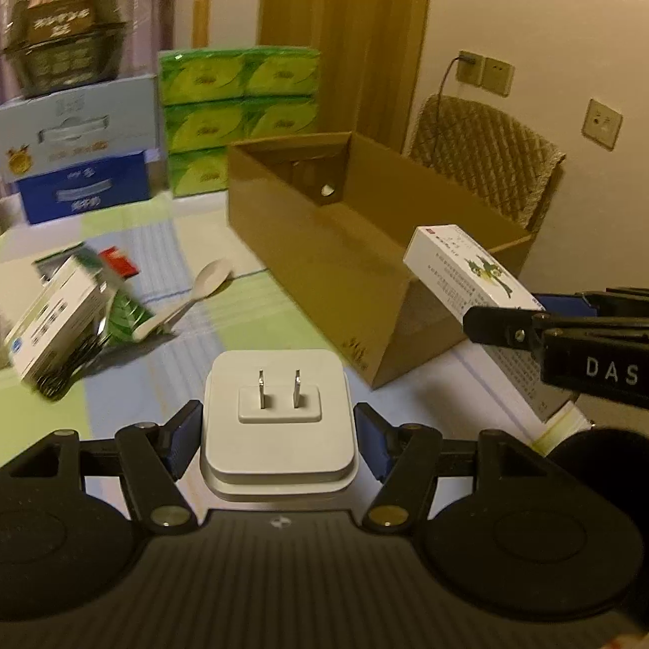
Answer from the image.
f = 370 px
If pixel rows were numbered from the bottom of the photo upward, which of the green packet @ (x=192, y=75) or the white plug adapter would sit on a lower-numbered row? the white plug adapter
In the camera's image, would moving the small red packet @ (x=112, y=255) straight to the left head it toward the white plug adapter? no
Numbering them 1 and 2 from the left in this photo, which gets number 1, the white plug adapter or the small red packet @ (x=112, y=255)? the small red packet
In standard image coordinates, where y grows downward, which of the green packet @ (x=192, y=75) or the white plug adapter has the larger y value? the white plug adapter
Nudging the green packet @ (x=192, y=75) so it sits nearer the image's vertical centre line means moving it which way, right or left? right
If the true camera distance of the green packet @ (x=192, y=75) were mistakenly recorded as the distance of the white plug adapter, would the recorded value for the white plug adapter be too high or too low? too high
